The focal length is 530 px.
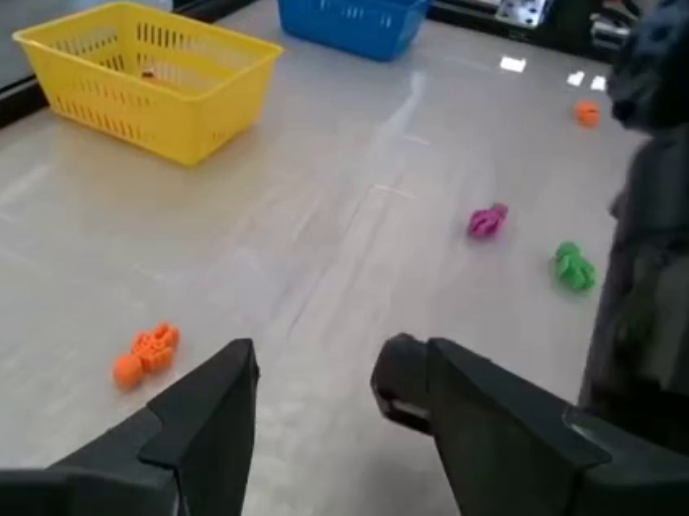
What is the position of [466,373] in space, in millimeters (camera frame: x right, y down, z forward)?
(20, 19, 89)

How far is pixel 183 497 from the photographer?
58mm

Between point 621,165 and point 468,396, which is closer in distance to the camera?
point 468,396

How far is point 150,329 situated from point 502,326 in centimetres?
19.2

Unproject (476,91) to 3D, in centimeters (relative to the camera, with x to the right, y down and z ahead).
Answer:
(13.3, -17.0, 56.1)

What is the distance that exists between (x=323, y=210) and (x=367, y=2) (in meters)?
0.291

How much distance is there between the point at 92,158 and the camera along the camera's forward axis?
0.355 meters

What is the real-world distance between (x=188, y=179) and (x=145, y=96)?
0.196ft

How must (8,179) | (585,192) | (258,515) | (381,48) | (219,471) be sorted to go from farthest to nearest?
(381,48) > (585,192) > (8,179) > (258,515) > (219,471)

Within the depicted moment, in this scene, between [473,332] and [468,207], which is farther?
[468,207]

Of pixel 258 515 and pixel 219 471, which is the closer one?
pixel 219 471

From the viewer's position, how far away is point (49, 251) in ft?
0.929

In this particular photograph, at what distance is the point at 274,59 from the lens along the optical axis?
1.266 ft

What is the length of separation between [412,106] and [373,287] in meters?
0.258

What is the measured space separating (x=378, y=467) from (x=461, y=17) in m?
0.640

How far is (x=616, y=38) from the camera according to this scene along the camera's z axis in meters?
0.669

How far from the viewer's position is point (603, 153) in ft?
1.673

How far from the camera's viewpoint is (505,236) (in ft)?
1.221

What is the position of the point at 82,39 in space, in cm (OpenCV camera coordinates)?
(-20.3, -16.9, 39.2)

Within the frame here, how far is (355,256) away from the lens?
32.8cm

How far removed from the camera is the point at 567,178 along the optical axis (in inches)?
17.99

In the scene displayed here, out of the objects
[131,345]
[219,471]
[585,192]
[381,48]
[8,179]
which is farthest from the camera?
[381,48]

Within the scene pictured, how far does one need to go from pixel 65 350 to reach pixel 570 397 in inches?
9.85
